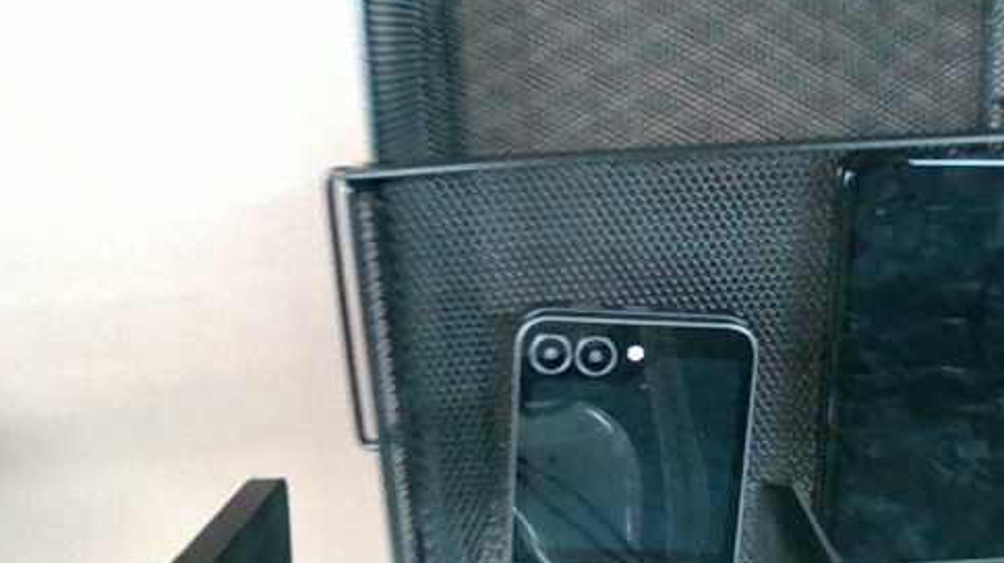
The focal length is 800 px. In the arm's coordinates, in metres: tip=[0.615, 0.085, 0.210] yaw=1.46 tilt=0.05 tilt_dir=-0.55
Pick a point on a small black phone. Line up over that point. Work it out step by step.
Small black phone: at (630, 396)
Going straight down, the gripper lands at: (550, 365)
Gap right in the picture ~ 0.024 m
Gap up in the picture ~ -0.009 m
Picture right, in the arm's axes = (cos(yaw), sin(yaw)) = (cos(1.46), sin(1.46)) = (0.111, 0.994)
Picture up, in the arm's axes = (-sin(yaw), cos(yaw)) = (-0.994, 0.111)
Move = gap right * picture right + gap up * picture up = 0.024 * (0.111, 0.994) + (-0.009) * (-0.994, 0.111) = (0.012, 0.023) m
New position = tip + move = (0.615, 0.085) + (0.012, 0.023) = (0.627, 0.108) m
Distance to move = sqrt(0.012**2 + 0.023**2) = 0.026 m
Lined up before moving (within 0.02 m)? 0.026 >= 0.02, so no
